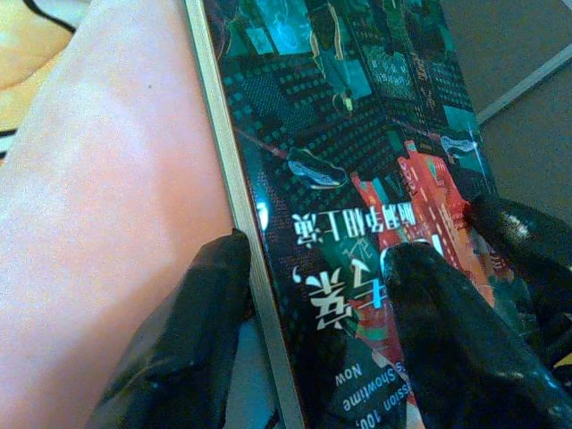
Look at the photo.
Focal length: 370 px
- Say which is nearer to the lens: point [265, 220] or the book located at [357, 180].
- point [265, 220]
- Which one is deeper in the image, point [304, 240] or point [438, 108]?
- point [438, 108]
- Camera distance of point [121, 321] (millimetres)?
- 89 millimetres
